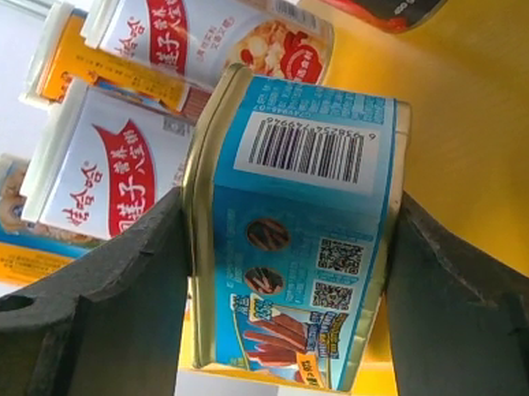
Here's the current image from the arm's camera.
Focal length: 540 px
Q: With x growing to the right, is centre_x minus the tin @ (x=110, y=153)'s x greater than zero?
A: Yes
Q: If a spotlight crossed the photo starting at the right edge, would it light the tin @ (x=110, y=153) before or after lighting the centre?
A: After
